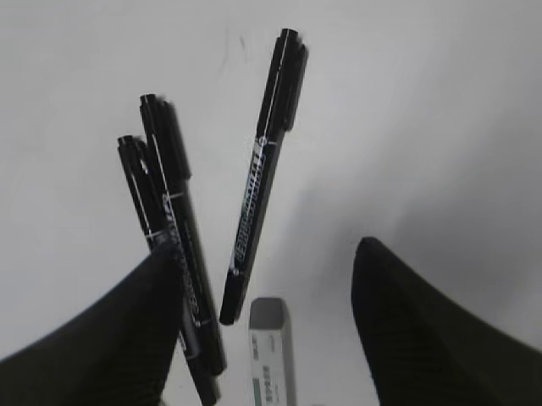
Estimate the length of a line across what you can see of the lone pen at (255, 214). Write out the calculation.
Physical size ~ 13.7 cm
Opposite edges: (231, 324), (296, 31)
Apparent size = sqrt((296 - 231)**2 + (324 - 31)**2) = 300 px
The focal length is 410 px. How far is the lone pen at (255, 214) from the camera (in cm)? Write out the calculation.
Depth = focal length * physical size / apparent size = 410 * 13.7 / 300 = 18.7 cm
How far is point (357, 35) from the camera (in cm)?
17.8
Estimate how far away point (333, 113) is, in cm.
18.2
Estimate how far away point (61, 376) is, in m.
0.061
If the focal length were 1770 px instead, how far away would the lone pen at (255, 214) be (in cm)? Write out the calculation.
Depth = focal length * physical size / apparent size = 1770 * 13.7 / 300 = 80.8 cm
